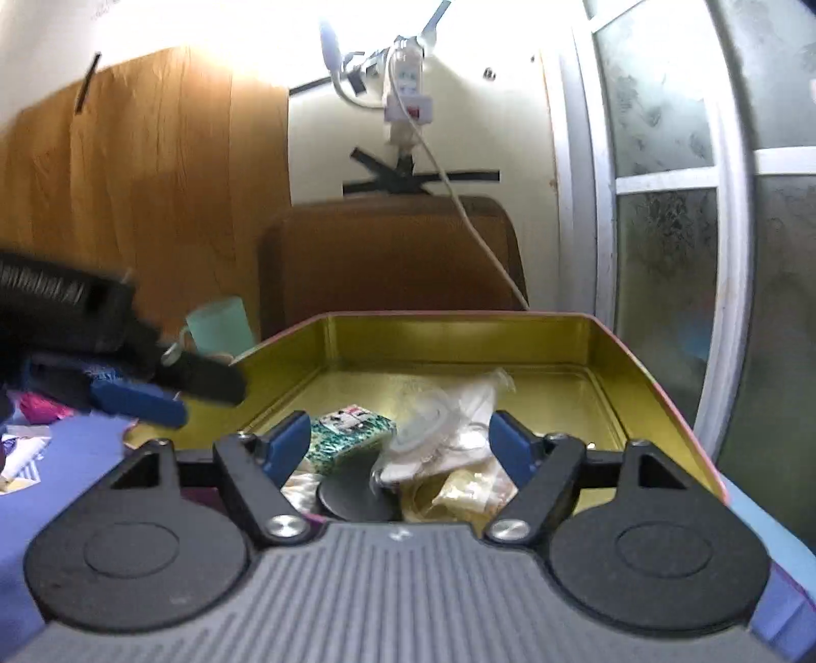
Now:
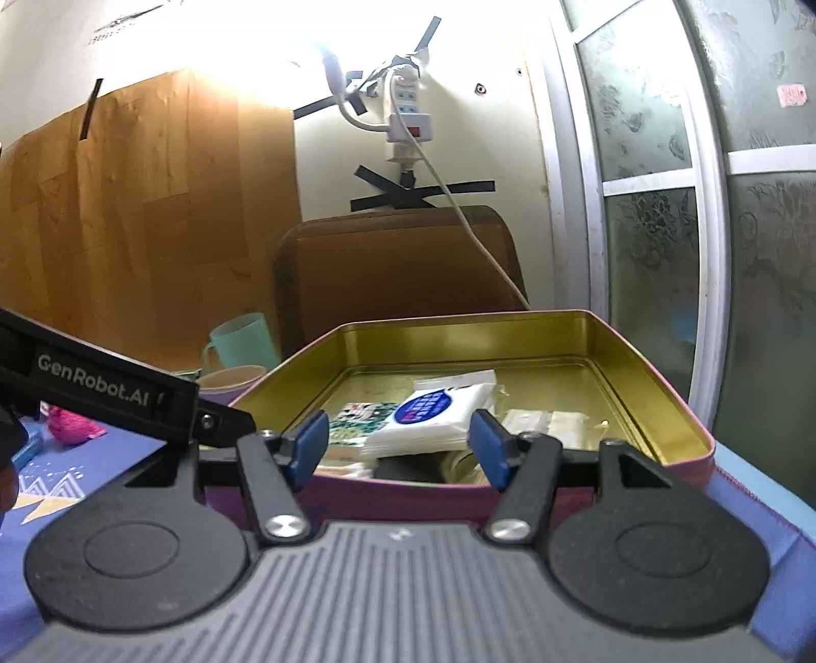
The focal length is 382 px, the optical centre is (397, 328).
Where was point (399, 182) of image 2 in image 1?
[396, 167]
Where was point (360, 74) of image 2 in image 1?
[361, 55]
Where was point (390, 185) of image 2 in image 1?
[386, 170]
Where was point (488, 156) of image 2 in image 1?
[494, 144]
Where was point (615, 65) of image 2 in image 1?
[634, 54]
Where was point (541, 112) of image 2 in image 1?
[554, 102]
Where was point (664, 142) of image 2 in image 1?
[684, 138]
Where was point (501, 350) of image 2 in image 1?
[494, 353]
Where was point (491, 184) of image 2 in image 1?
[495, 174]
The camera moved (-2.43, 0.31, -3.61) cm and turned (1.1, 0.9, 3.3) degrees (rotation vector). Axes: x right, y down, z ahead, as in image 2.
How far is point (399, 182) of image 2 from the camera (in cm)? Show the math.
Same point in image 1: (396, 167)
Lens distortion: too large to triangulate
Depth ≈ 52.5 cm
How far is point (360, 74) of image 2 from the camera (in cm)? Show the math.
Same point in image 1: (361, 55)
Lens distortion: too large to triangulate
Depth ≈ 48.4 cm
